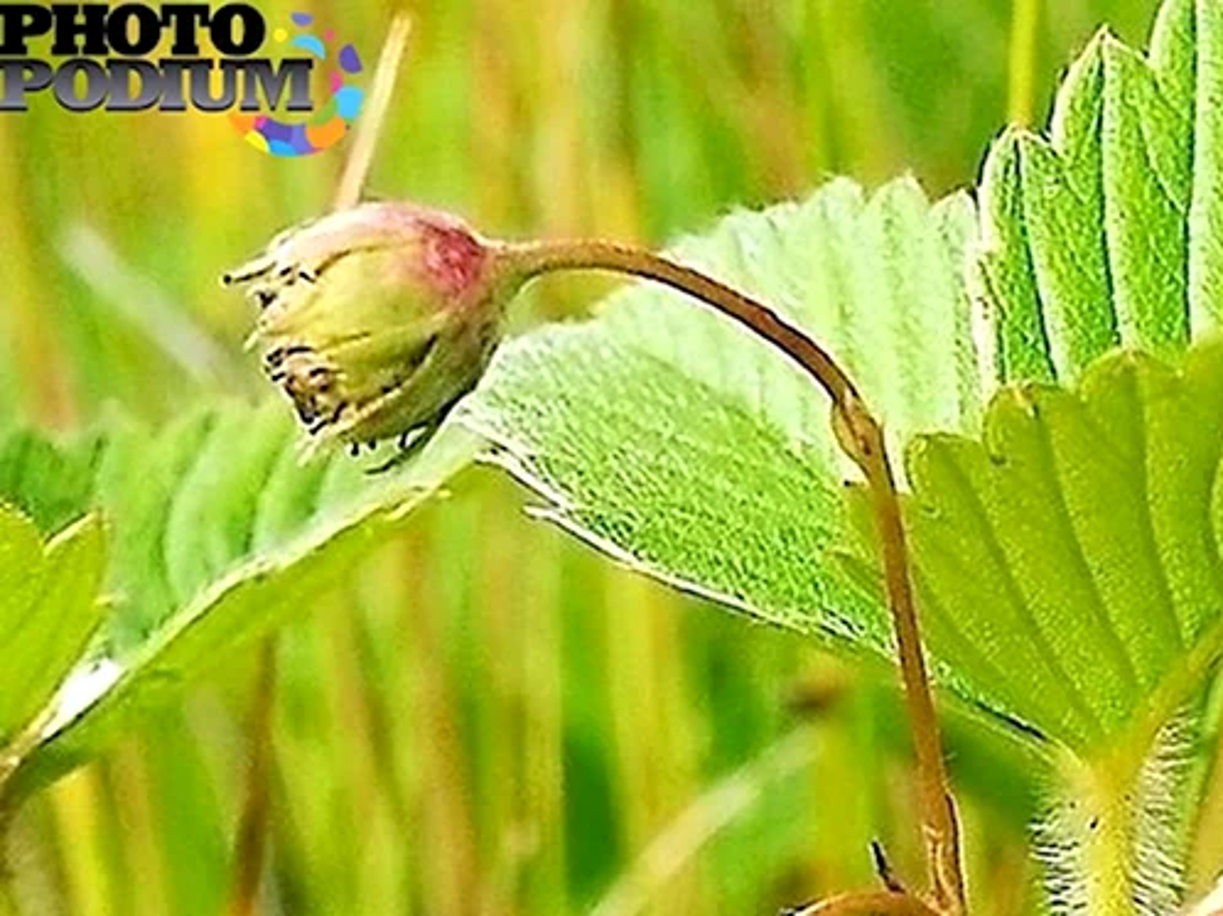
Q: Estimate depth: the fruit stalk at pixel (880, 507).
A: 127 mm.
Q: Can you estimate how far the large strawberry leaf at pixel (1062, 480) is from the fruit stalk at pixel (880, 507)?
A: 6 mm.
Q: I need to know which is nearer the camera, the large strawberry leaf at pixel (1062, 480) or the point at (737, 460).
A: The large strawberry leaf at pixel (1062, 480).
Q: Determine whether the point at (57, 563) is located at a distance greater than 190 mm from the camera. Write 1 for yes and 0 for no.
A: 0
Q: Work out how far the point at (737, 460) is from the point at (693, 421).
A: 4 mm.
